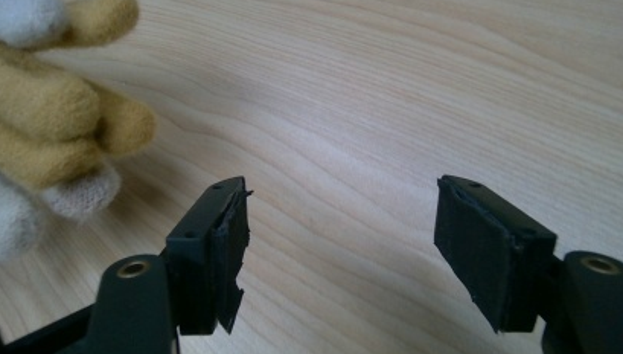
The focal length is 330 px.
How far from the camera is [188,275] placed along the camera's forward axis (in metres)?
0.07

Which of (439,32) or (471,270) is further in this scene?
(439,32)

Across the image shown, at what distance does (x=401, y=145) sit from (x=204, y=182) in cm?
9.8

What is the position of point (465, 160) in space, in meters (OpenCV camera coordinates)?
(0.067, -0.007, 0.143)

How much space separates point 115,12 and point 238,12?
12.3 cm

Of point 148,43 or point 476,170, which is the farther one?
point 148,43

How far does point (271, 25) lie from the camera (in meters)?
0.21

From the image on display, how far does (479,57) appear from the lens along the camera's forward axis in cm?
16.6

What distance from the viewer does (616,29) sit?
0.512 feet

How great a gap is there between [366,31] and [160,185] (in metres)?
0.14

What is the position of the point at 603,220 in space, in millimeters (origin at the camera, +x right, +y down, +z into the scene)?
(109, 16, 122)

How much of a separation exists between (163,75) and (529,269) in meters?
0.22

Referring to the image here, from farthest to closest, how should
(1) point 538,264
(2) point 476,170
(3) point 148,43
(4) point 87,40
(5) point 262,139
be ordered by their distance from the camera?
(3) point 148,43 → (5) point 262,139 → (2) point 476,170 → (4) point 87,40 → (1) point 538,264

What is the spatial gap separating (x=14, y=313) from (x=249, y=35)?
192mm

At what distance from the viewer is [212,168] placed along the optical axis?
6.66 inches

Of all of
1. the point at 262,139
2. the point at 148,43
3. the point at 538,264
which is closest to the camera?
the point at 538,264

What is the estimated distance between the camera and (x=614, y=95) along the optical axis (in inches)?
5.60

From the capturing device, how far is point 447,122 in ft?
0.50

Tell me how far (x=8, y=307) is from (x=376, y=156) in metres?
0.19

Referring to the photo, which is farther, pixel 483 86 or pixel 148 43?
pixel 148 43

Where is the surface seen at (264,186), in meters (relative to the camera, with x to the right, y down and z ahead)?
(-0.023, 0.005, 0.158)

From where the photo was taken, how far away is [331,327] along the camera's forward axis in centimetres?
12.5

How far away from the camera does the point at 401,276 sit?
12.8 centimetres
